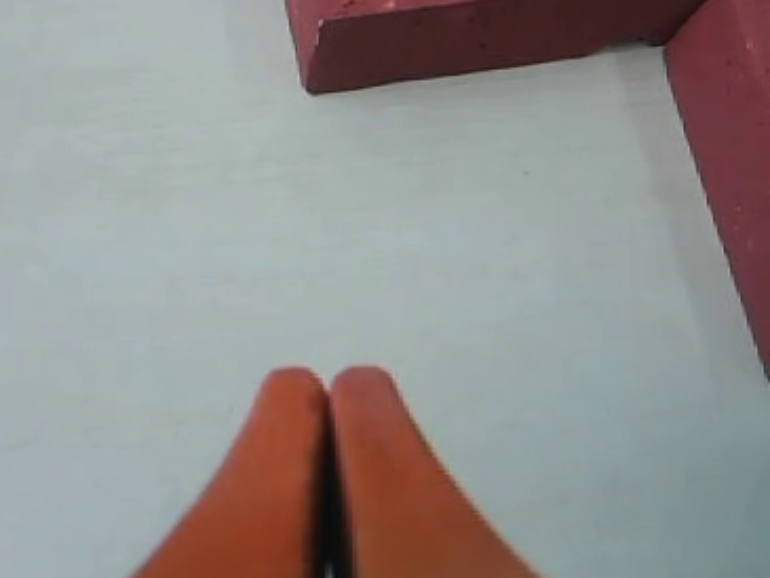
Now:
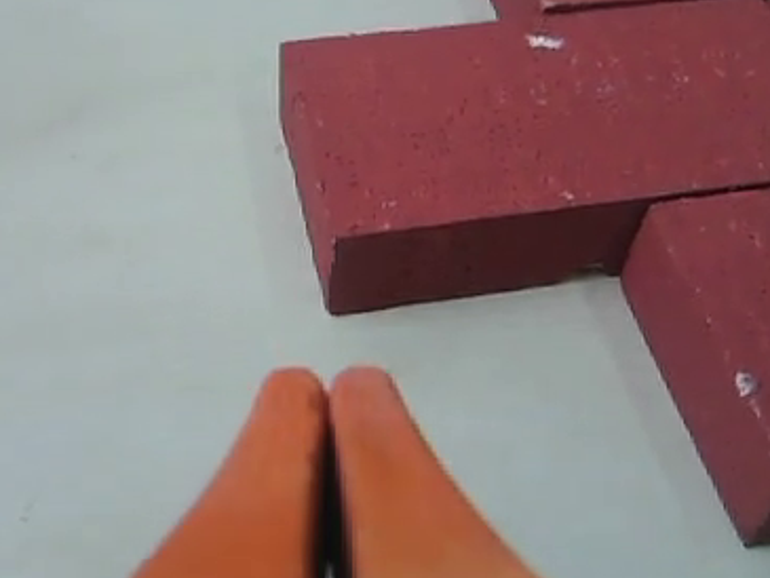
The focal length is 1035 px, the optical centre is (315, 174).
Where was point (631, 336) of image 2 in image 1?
[669, 127]
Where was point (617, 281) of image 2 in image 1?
[659, 53]
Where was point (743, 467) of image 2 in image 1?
out of view
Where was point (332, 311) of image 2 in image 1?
[309, 89]
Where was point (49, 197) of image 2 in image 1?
out of view
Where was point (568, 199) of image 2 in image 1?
out of view
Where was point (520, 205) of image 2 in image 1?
out of view
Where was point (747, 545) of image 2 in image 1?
out of view
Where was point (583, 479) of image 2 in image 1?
[598, 308]
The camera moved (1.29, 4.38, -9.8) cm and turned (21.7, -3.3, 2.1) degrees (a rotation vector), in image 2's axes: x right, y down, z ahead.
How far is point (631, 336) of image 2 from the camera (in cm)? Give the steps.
In image 1: (669, 127)
Lens distortion: small
With the camera's turn undone = (669, 127) rotated by (-21.7, 3.3, -2.1) degrees = (765, 520)
Parallax in y = 520 - 336 = 184 px
Pixels from centre = 520 - 174 = 346 px
Depth = (focal length × move down - pixels from centre × move ahead) / parallax = (1035 × 4.38 - 346 × (-9.8)) / 184 = (4533.3 - (-3390.8)) / 184 = 7924.1 / 184 = 43.1 cm
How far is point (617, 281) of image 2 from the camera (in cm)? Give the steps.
In image 1: (659, 53)
Lens distortion: small
With the camera's turn undone = (659, 53) rotated by (-21.7, 3.3, -2.1) degrees = (740, 439)
Parallax in y = 439 - 281 = 158 px
Pixels from centre = 439 - 174 = 265 px
Depth = (focal length × move down - pixels from centre × move ahead) / parallax = (1035 × 4.38 - 265 × (-9.8)) / 158 = (4533.3 - (-2597)) / 158 = 7130.3 / 158 = 45.1 cm
